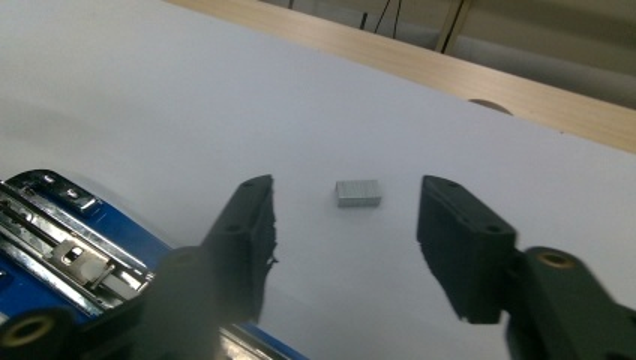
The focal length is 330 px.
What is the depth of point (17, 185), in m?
0.152
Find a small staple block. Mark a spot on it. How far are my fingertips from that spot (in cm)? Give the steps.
Where the fingertips would meet: at (343, 198), depth ≈ 11.2 cm
Small staple block: at (359, 194), depth ≈ 17.9 cm
Forward = object depth - fingertip depth = 17.9 - 11.2 = 6.7 cm
Right of the fingertips ≈ 1.4 cm
Down from the fingertips ≈ 0.2 cm
Total distance = sqrt(forward^2 + right^2 + down^2) = sqrt(6.7^2 + 1.4^2 + 0.2^2) = 6.8 cm
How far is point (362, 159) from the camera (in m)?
0.206
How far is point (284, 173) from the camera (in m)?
0.195
